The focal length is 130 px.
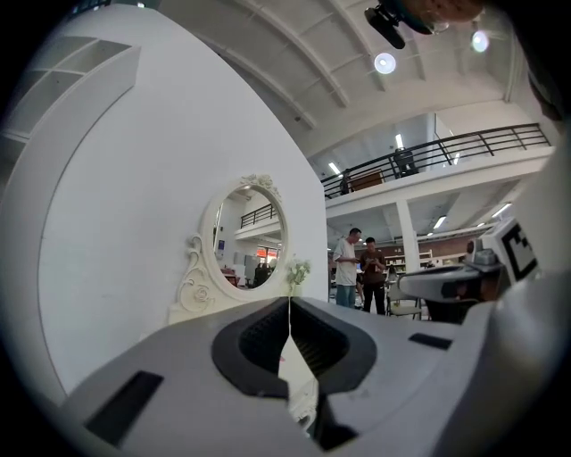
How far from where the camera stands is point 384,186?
101.95 inches

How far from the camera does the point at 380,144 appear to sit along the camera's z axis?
391.0 cm

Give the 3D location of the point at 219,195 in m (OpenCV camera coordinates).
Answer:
(-0.322, -0.159, 0.577)

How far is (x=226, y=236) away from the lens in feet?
1.998

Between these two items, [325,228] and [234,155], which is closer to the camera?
[234,155]

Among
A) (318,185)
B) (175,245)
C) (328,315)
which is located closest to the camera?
(328,315)

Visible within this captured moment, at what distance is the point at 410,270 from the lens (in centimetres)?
191.2

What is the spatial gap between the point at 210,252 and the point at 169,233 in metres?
0.177

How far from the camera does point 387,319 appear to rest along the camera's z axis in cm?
5.9

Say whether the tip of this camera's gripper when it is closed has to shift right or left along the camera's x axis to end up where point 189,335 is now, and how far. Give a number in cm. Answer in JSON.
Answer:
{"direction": "left", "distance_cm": 5.7}

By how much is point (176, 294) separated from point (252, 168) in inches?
29.91

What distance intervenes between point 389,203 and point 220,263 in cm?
324.9

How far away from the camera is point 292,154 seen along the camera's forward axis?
3.894 ft

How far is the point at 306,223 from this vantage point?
3.648 ft

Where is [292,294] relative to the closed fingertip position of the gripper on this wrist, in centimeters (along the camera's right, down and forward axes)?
(1.8, 35.3, 67.7)

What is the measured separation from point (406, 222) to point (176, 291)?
325.6cm

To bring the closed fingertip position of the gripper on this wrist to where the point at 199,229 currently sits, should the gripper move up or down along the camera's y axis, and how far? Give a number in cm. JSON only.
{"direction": "up", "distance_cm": 5.0}

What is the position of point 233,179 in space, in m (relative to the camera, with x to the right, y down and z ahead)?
(-0.284, -0.256, 0.646)

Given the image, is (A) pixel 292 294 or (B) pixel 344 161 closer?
(A) pixel 292 294

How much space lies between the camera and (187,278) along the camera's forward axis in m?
0.431

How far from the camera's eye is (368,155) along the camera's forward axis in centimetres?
441.6

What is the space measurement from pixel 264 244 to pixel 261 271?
0.160 metres

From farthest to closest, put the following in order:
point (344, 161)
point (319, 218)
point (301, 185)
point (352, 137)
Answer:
1. point (344, 161)
2. point (352, 137)
3. point (319, 218)
4. point (301, 185)

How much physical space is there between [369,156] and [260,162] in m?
5.513

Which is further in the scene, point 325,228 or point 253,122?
point 325,228

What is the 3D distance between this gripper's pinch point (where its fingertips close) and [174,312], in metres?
0.560

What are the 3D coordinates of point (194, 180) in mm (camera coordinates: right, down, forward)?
(-420, -216, 511)
